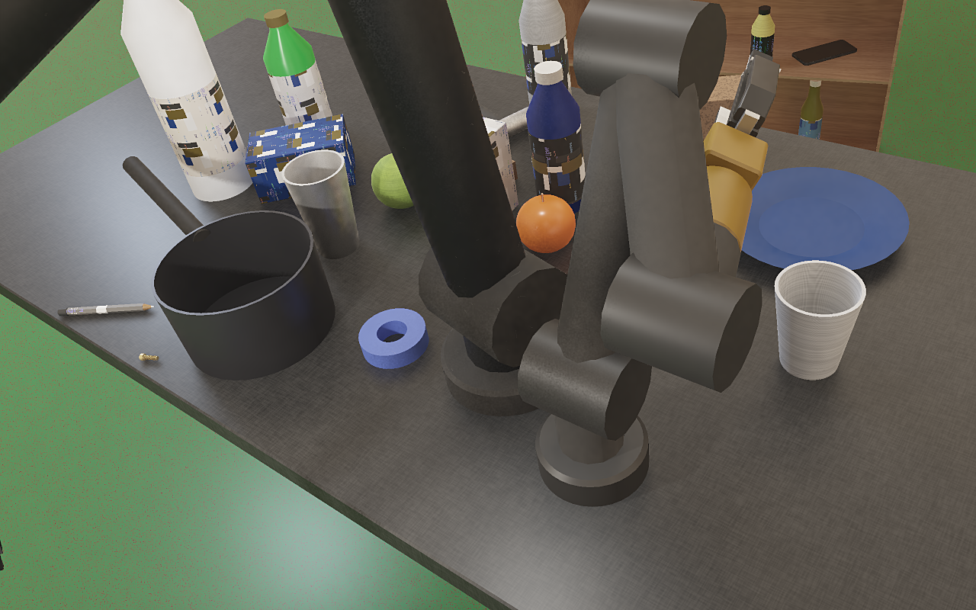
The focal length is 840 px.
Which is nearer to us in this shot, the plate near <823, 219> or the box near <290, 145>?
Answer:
plate
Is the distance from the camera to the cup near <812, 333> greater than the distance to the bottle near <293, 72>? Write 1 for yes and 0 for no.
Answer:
0
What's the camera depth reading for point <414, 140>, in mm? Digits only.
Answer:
595
